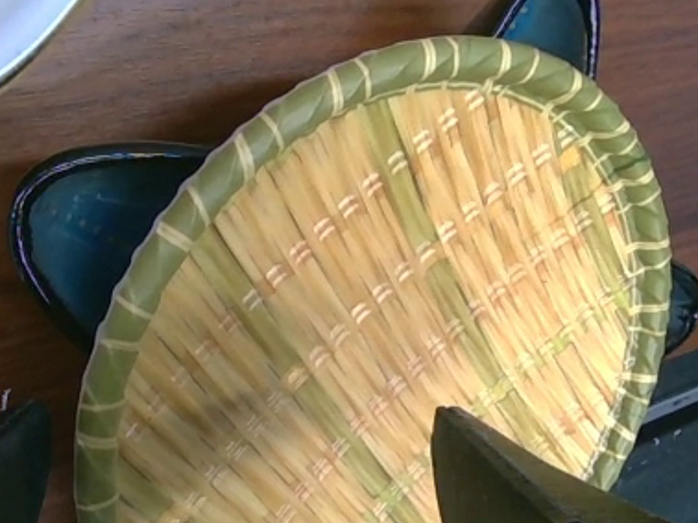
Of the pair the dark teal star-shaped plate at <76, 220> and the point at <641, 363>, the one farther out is the point at <641, 363>.
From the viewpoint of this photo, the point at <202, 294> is 145 millimetres away.
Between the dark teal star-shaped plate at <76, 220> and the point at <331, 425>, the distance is 83 millimetres.
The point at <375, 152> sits 160 millimetres from the camera.
